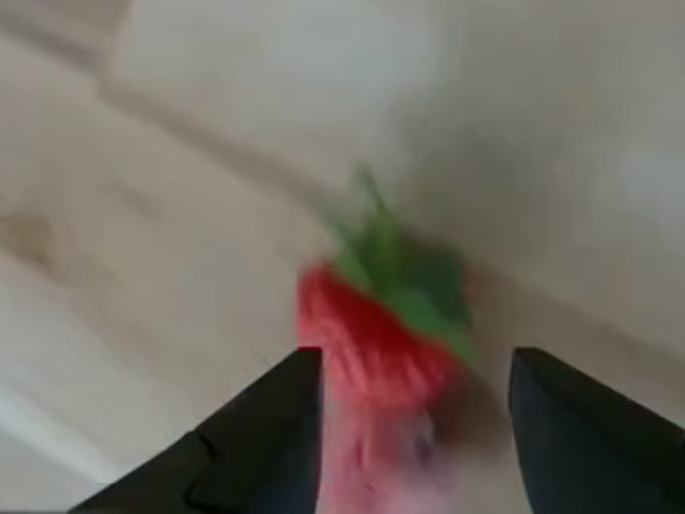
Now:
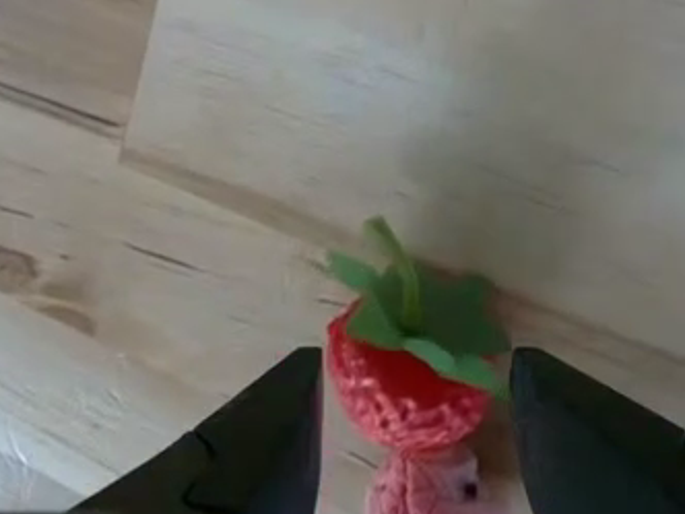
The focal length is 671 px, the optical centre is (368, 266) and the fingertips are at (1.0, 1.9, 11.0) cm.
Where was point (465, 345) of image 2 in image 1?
[435, 309]
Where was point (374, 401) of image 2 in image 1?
[340, 353]
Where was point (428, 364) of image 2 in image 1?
[397, 323]
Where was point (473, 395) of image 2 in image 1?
[438, 357]
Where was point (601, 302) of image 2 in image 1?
[564, 282]
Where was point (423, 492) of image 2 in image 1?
[378, 450]
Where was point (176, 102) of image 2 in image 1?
[164, 40]
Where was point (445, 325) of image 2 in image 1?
[417, 287]
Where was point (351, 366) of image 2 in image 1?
[320, 316]
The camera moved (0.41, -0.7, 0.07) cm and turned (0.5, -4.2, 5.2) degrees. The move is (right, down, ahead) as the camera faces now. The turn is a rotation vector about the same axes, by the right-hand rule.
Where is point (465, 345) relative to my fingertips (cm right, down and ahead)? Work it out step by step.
Same point in image 1: (435, 309)
Lens distortion: small
With the camera's turn undone = (435, 309) rotated by (-0.5, 4.2, -5.2) degrees = (489, 307)
Shift in y = 307 - 345 = -38 px
Pixels from centre = 307 - 266 = 41 px
Depth = (focal length · move down - pixels from centre · move ahead) / shift = (671 · (-0.7) - 41 · 0.07) / (-38) = (-469.7 - 2.87) / (-38) = -472.57 / (-38) = 12.4 cm
Right of the camera = (x - centre x) · depth / focal length = (465 - 368) · 12.4 / 671 = 1.8 cm
Down from the camera = (y - centre y) · depth / focal length = (345 - 266) · 12.4 / 671 = 1.5 cm
From the fingertips = (right, down, depth) - fingertips = (1.8, 1.5, 12.4) - (1.0, 1.9, 11.0) = (0.8, -0.4, 1.4) cm
Would the fingertips close on that exact spot? no
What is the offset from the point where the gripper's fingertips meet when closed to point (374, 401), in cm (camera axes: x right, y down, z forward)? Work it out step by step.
Same point in image 1: (340, 353)
Lens distortion: small
With the camera's turn undone = (340, 353) rotated by (-0.5, 4.2, -5.2) degrees = (397, 359)
Shift in y = 359 - 401 = -42 px
Pixels from centre = 359 - 266 = 93 px
Depth = (focal length · move down - pixels from centre · move ahead) / shift = (671 · (-0.7) - 93 · 0.07) / (-42) = (-469.7 - 6.51) / (-42) = -476.21 / (-42) = 11.3 cm
Right of the camera = (x - centre x) · depth / focal length = (374 - 368) · 11.3 / 671 = 0.1 cm
Down from the camera = (y - centre y) · depth / focal length = (401 - 266) · 11.3 / 671 = 2.3 cm
From the fingertips = (right, down, depth) - fingertips = (0.1, 2.3, 11.3) - (1.0, 1.9, 11.0) = (-0.9, 0.4, 0.3) cm
Would the fingertips close on that exact spot? yes
